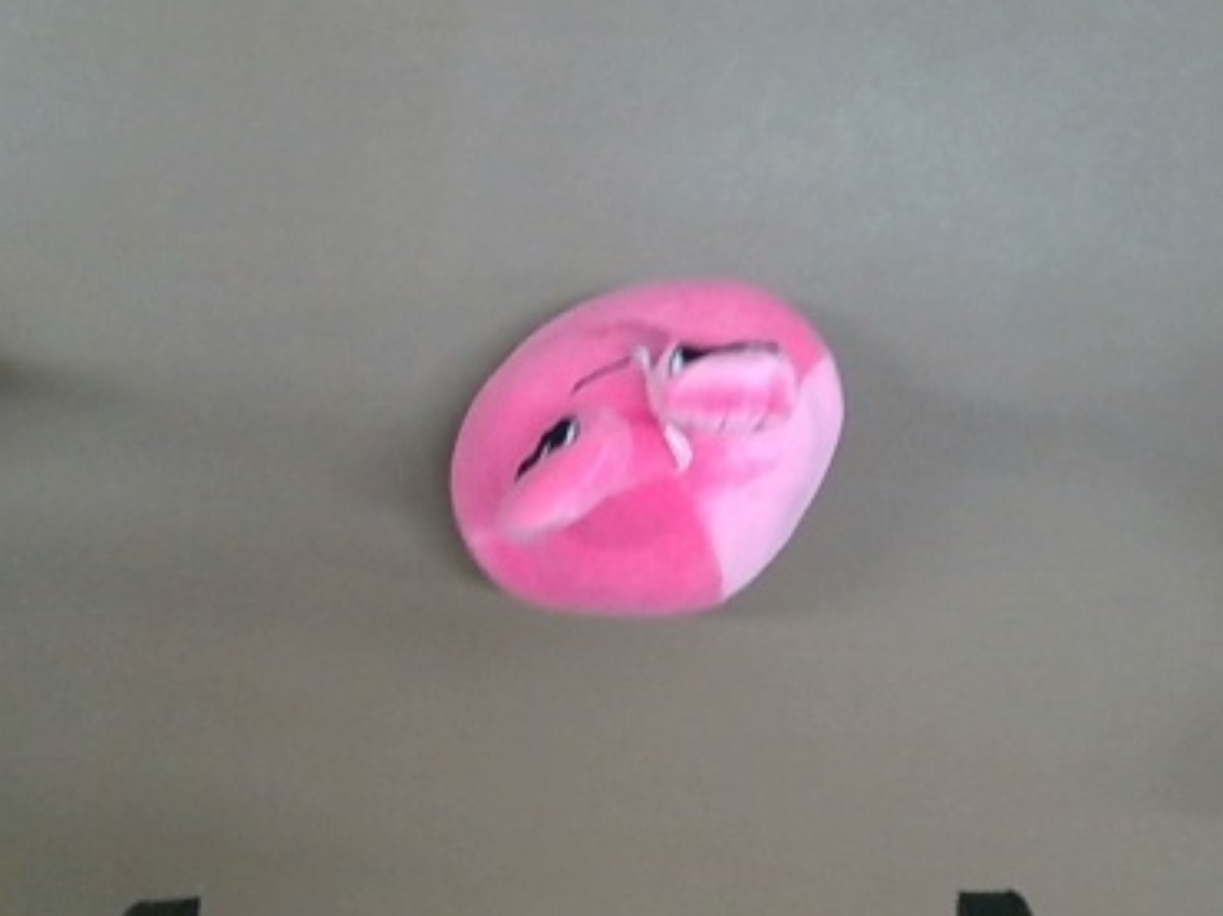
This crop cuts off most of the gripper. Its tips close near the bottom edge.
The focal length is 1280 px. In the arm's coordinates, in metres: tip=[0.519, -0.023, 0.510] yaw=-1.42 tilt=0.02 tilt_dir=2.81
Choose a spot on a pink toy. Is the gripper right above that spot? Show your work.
Pink toy: at (641, 459)
Spot straight below the gripper: (641, 476)
Offset right in the image: about 0.000 m
Offset up in the image: about 0.006 m
Image right, in the arm's axes = (cos(yaw), sin(yaw)) = (cos(-1.42), sin(-1.42)) = (0.150, -0.989)
Image up, in the arm's axes = (-sin(yaw), cos(yaw)) = (0.989, 0.150)
Move = offset right * image right + offset up * image up = 0.000 * (0.150, -0.989) + 0.006 * (0.989, 0.150) = (0.006, 0.001) m
Goal = tip + move = (0.519, -0.023) + (0.006, 0.001) = (0.525, -0.022) m
Distance to move = sqrt(0.006^2 + 0.001^2) = 0.006 m
Lined up (within 0.02 m)? 0.006 < 0.02, so yes
